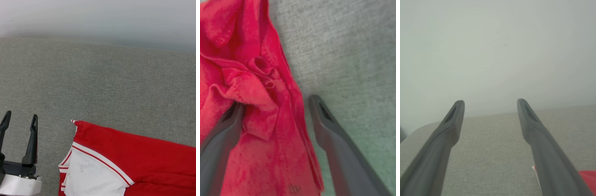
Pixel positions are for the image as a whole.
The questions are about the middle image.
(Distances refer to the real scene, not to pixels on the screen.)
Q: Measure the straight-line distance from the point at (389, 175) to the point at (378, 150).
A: 1.5 cm
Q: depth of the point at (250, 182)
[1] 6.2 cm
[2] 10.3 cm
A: [2] 10.3 cm
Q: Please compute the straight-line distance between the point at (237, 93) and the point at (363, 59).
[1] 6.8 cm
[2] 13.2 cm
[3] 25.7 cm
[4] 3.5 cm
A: [1] 6.8 cm
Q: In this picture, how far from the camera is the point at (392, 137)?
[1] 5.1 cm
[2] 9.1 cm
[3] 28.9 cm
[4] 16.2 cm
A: [2] 9.1 cm
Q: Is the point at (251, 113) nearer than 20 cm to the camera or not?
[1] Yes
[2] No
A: [1] Yes
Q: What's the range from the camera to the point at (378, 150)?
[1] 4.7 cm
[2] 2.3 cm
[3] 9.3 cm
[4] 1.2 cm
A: [3] 9.3 cm
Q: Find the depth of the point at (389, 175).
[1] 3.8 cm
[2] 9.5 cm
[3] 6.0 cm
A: [2] 9.5 cm
